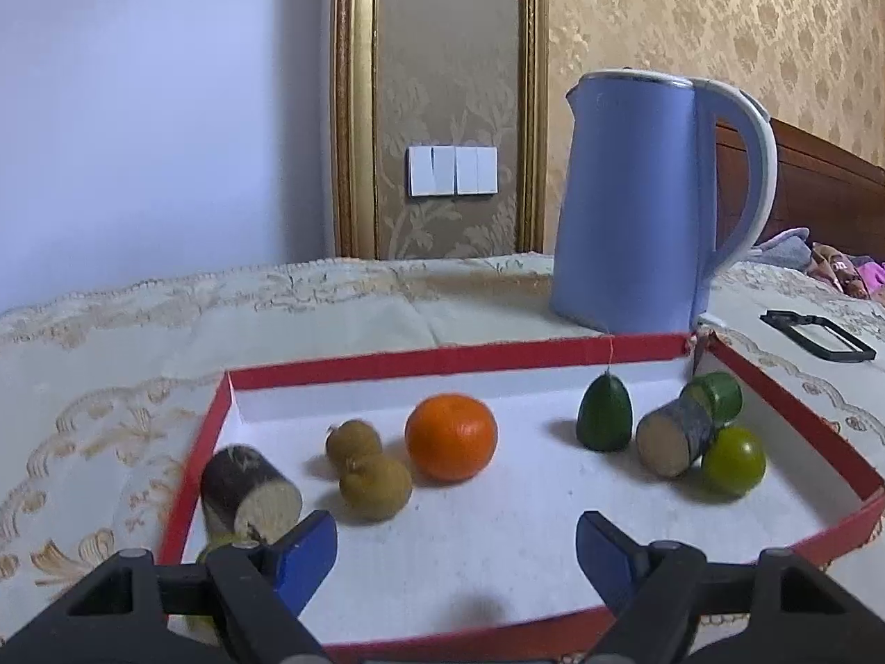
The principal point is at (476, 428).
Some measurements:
What would the coordinates of the green cylinder be in the camera's reference frame (x right, y down, z forward), in centimetres?
Answer: (14.9, 0.2, 27.5)
